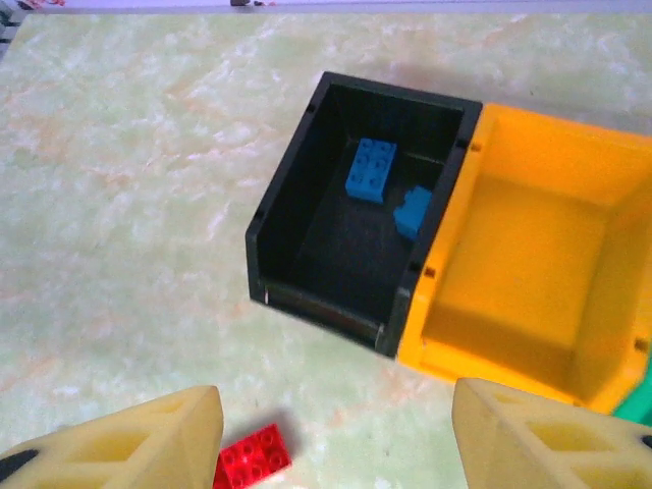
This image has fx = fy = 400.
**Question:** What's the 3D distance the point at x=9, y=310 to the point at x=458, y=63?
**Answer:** Approximately 0.505 m

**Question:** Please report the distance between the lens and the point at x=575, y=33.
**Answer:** Approximately 0.351 m

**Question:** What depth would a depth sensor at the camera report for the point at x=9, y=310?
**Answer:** Approximately 0.399 m

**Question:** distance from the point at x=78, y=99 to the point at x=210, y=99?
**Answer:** Approximately 0.179 m

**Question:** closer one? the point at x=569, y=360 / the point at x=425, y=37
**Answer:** The point at x=569, y=360

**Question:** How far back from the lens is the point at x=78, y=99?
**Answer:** Approximately 0.470 m

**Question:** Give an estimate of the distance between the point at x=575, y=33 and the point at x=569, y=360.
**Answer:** Approximately 0.286 m

